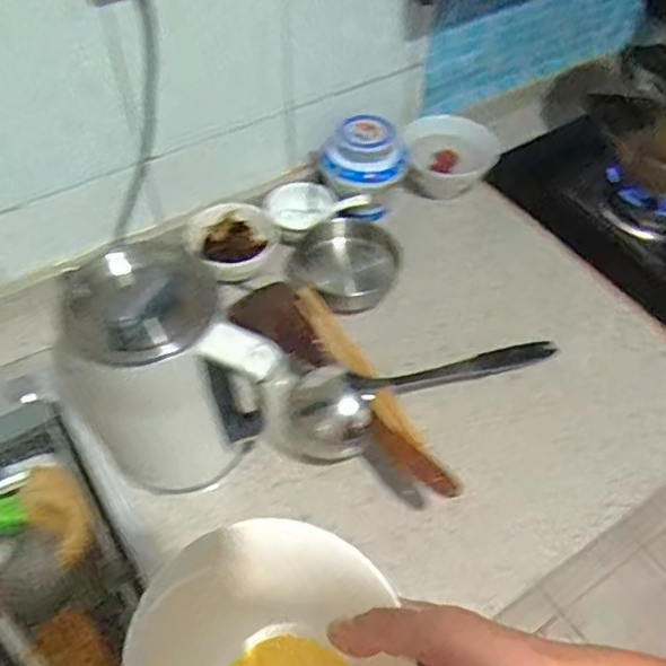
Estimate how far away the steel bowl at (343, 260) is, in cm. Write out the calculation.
Edges: (307, 233), (389, 292)
Actual size ≈ 13.0 cm
Size in pixels = √((389 - 307)² + (292 - 233)²) = 101 px
Focal length ≈ 660 px
Depth = focal length · actual size / size in pixels = 660 · 13.0 / 101 = 85.0 cm
